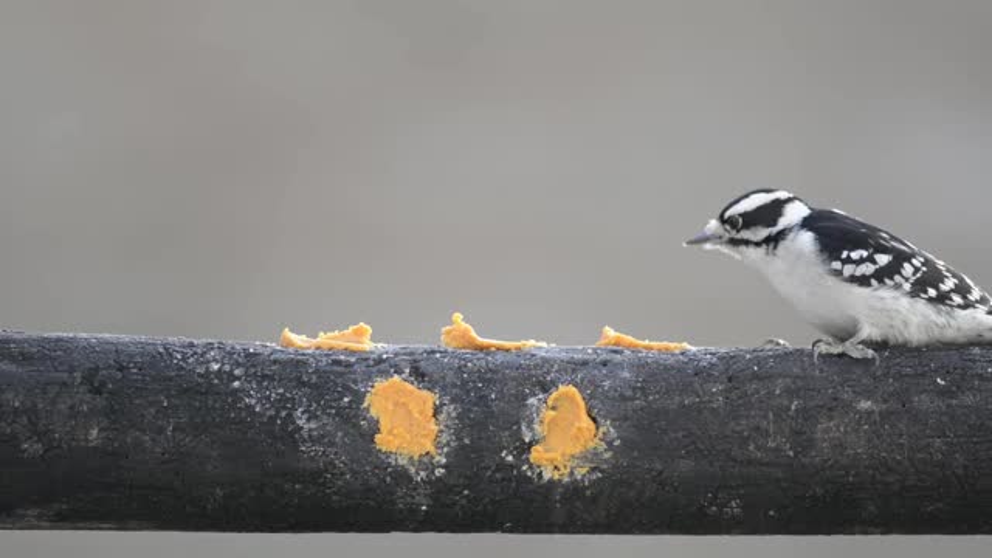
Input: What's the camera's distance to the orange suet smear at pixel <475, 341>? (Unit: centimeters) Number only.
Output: 57.3
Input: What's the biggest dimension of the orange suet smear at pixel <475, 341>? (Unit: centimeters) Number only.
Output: 3.4
